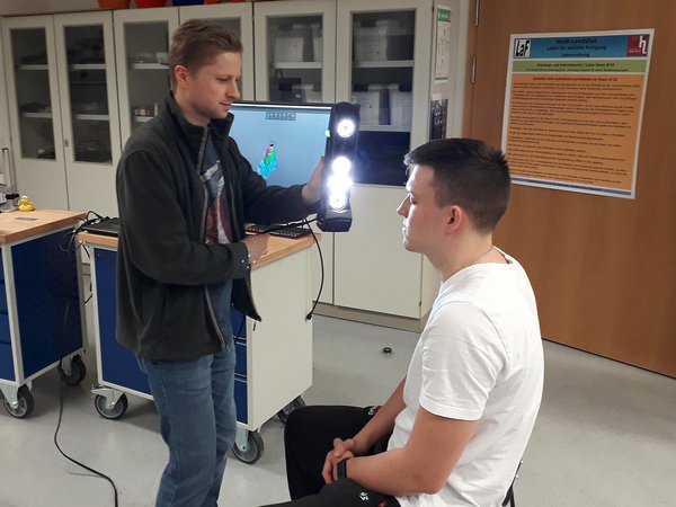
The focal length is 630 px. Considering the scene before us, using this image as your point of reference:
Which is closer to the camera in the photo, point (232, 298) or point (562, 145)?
point (232, 298)

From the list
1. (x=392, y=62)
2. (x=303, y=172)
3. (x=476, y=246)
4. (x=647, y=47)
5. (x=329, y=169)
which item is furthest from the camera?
(x=392, y=62)

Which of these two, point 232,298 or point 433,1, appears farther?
point 433,1

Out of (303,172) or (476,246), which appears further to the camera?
(303,172)

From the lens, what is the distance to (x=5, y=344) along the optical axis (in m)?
2.40

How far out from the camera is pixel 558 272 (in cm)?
317

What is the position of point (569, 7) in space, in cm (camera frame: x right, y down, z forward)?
(106, -113, 289)

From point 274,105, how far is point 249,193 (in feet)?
1.53

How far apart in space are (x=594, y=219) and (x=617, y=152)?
1.08 ft

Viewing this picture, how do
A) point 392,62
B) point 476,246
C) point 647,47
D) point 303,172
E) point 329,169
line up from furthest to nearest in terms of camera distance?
1. point 392,62
2. point 647,47
3. point 303,172
4. point 329,169
5. point 476,246

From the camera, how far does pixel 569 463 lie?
2.25m

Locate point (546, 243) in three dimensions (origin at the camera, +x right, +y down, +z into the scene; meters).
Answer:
(1.05, -0.05, 3.18)

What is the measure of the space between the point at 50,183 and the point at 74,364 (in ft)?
6.56

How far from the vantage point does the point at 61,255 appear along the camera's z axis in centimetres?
252

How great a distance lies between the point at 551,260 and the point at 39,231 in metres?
2.35

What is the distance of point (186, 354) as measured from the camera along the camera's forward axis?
4.68 ft

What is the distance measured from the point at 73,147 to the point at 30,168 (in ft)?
1.34

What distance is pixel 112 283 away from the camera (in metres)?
2.27

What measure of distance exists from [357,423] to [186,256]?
560mm

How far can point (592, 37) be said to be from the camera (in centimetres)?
286

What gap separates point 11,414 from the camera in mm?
2490

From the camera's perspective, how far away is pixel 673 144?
2.72 meters

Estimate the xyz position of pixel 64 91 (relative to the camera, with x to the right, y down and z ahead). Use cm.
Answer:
(-177, -105, 408)
